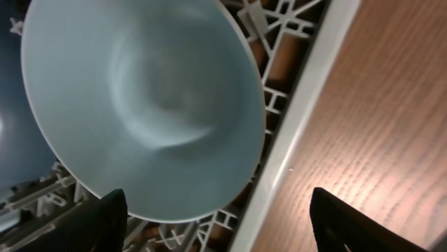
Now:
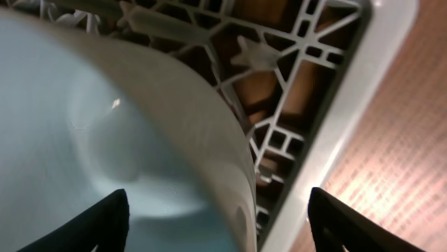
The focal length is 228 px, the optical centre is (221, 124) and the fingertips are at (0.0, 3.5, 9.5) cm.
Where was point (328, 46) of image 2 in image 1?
[303, 21]
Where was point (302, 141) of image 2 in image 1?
[285, 97]
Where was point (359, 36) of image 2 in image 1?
[324, 12]
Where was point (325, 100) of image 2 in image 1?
[302, 64]
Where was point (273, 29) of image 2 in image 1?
[262, 8]
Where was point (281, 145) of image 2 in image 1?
[268, 103]
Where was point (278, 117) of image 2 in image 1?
[266, 79]
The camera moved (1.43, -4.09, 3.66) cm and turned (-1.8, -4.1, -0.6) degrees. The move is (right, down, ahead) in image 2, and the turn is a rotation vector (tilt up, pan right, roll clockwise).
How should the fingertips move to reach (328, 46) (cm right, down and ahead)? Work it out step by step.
Same point in image 1: (303, 21)
Lens distortion: small
With the camera's turn undone = (303, 21) rotated by (1.8, 4.1, 0.6) degrees = (325, 10)
Shift in y = 10 - 46 = -36 px
Pixels from centre = 10 - 124 = -114 px
Depth = (focal length × move down - pixels from centre × move ahead) / shift = (228 × (-4.09) - (-114) × 3.66) / (-36) = (-932.52 - (-417.24)) / (-36) = -515.28 / (-36) = 14.3 cm
Right of the camera = (x - centre x) × depth / focal length = (328 - 221) × 14.3 / 228 = 6.7 cm
Down from the camera = (y - centre y) × depth / focal length = (46 - 124) × 14.3 / 228 = -4.9 cm
Offset = (right, down, depth) - fingertips = (6.7, -4.9, 14.3) - (0.0, 3.5, 9.5) = (6.7, -8.4, 4.8) cm
Is that point where the fingertips would close? no
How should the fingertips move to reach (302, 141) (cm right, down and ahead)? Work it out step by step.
Same point in image 1: (285, 97)
Lens distortion: small
With the camera's turn undone = (285, 97) rotated by (1.8, 4.1, 0.6) degrees = (304, 90)
Shift in y = 90 - 141 = -51 px
Pixels from centre = 90 - 124 = -34 px
Depth = (focal length × move down - pixels from centre × move ahead) / shift = (228 × (-4.09) - (-34) × 3.66) / (-51) = (-932.52 - (-124.44)) / (-51) = -808.08 / (-51) = 15.8 cm
Right of the camera = (x - centre x) × depth / focal length = (302 - 221) × 15.8 / 228 = 5.6 cm
Down from the camera = (y - centre y) × depth / focal length = (141 - 124) × 15.8 / 228 = 1.2 cm
Offset = (right, down, depth) - fingertips = (5.6, 1.2, 15.8) - (0.0, 3.5, 9.5) = (5.6, -2.3, 6.3) cm
Is that point where the fingertips would close? no
